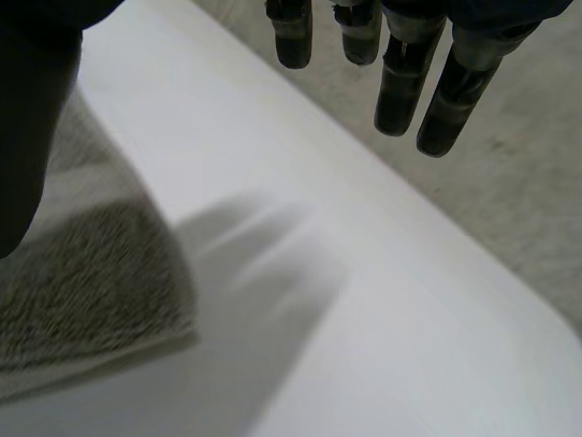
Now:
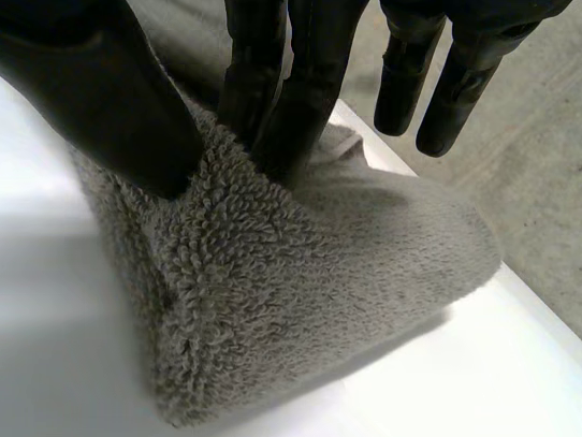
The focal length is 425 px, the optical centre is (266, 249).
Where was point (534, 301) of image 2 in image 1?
[308, 109]
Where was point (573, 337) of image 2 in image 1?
[346, 136]
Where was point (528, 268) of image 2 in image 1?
[305, 79]
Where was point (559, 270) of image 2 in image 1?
[330, 74]
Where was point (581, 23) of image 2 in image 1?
out of view
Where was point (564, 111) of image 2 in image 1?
out of view
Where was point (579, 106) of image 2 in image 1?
out of view
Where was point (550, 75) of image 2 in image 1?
out of view
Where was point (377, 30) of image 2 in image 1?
out of view
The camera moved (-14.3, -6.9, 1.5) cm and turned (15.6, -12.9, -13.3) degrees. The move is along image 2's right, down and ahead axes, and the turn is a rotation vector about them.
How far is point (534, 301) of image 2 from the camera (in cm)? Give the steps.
Match in image 1: (308, 109)
Lens distortion: small
Corrected for the turn = (308, 109) rotated by (-15.6, 12.9, 13.3) degrees = (422, 249)
Parallax in x = 422 - 534 = -112 px
Pixels from centre = 422 - 266 = 156 px
Depth = (focal length × move right - pixels from centre × move ahead) / parallax = (425 × (-14.3) - 156 × 1.5) / (-112) = (-6077.5 - 234) / (-112) = -6311.5 / (-112) = 56.4 cm
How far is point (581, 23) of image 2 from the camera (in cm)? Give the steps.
Match in image 1: out of view, so can't triangulate
Estimated depth ≈ 55.6 cm
